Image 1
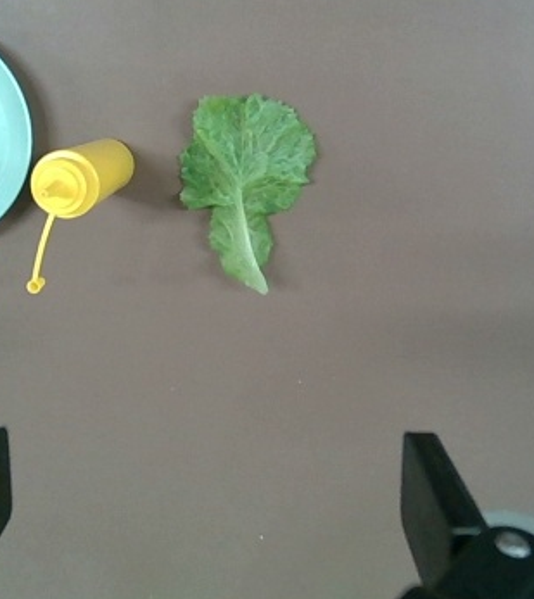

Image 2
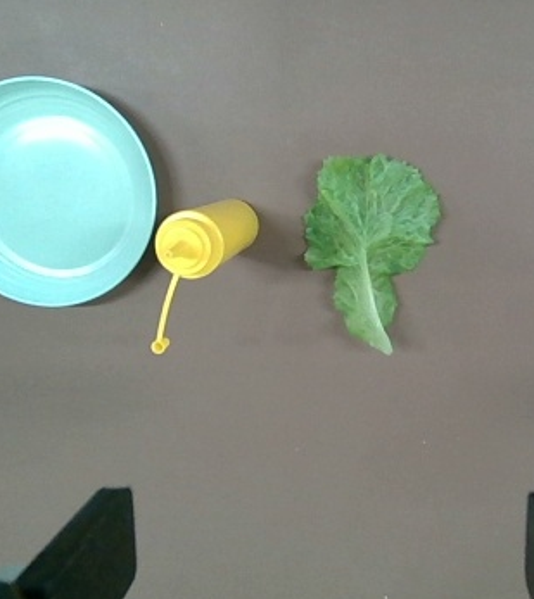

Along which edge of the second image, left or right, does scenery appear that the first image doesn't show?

left

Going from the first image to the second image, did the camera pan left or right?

left

